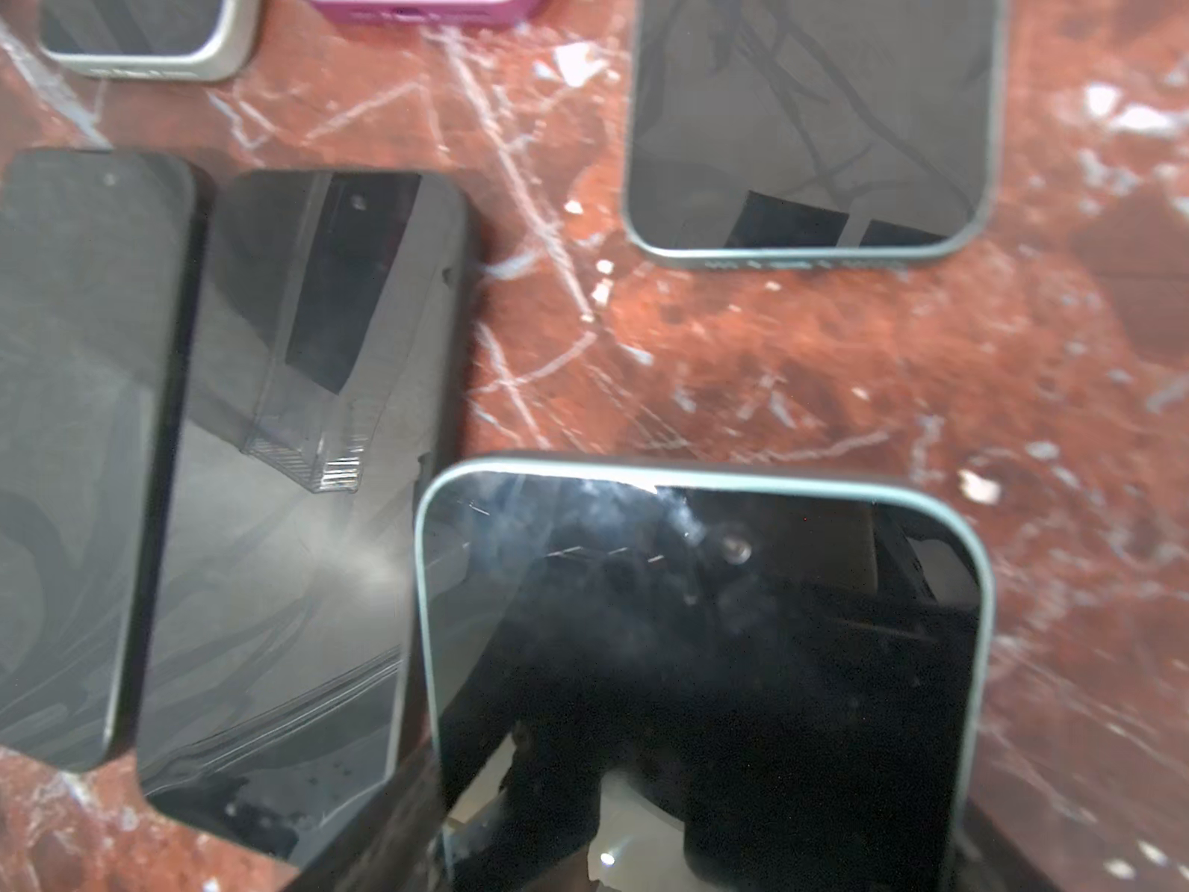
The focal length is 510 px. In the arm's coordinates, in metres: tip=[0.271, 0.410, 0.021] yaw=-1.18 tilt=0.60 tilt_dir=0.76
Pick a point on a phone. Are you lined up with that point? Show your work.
Phone: pixel (76, 389)
Spot straight below the gripper: (667, 715)
Error right in the image ~ -0.158 m
Error up in the image ~ 0.069 m
Image right, in the arm's axes = (cos(yaw), sin(yaw)) = (cos(-1.18), sin(-1.18)) = (0.381, -0.925)
Image up, in the arm's axes = (-sin(yaw), cos(yaw)) = (0.925, 0.381)
Move = error right * image right + error up * image up = -0.158 * (0.381, -0.925) + 0.069 * (0.925, 0.381) = (0.004, 0.172) m
New position = tip + move = (0.271, 0.410) + (0.004, 0.172) = (0.275, 0.582) m
Length of the move = sqrt(0.004**2 + 0.172**2) = 0.172 m
Lined up (within 0.02 m)? 0.172 >= 0.02, so no
